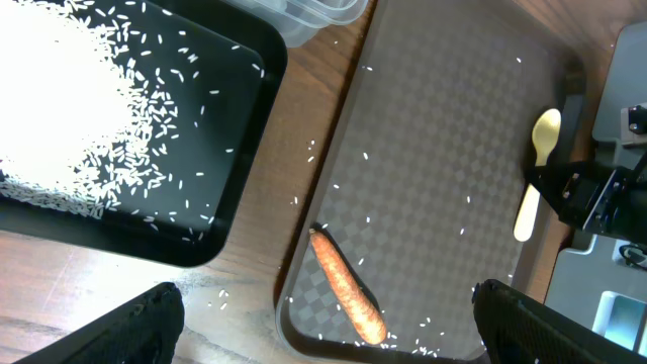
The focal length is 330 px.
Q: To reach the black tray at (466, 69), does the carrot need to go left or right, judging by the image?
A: Right.
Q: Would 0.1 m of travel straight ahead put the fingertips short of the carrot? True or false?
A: True.
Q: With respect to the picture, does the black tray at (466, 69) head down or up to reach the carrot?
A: Down.
